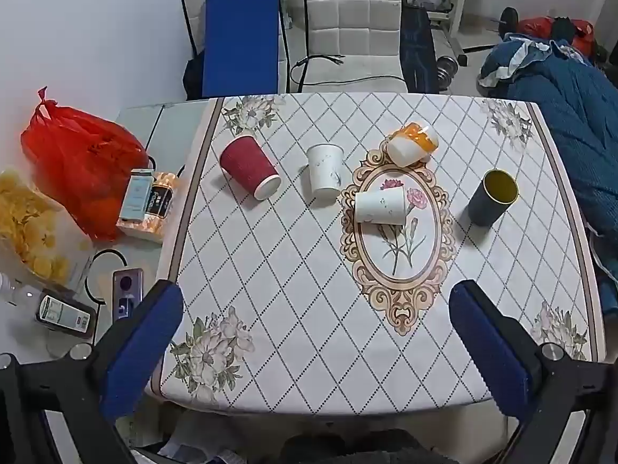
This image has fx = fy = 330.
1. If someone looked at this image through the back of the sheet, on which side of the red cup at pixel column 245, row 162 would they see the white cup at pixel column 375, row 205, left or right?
left
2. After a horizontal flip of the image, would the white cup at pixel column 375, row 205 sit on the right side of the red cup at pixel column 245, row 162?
no
